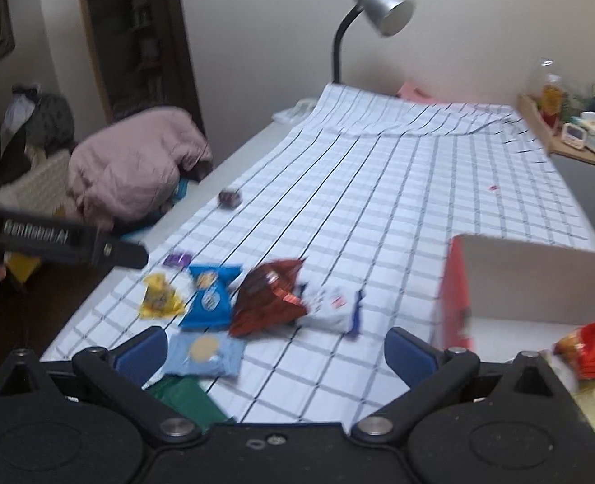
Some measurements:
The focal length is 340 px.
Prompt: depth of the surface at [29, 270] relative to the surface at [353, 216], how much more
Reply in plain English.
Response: About 86.2 centimetres.

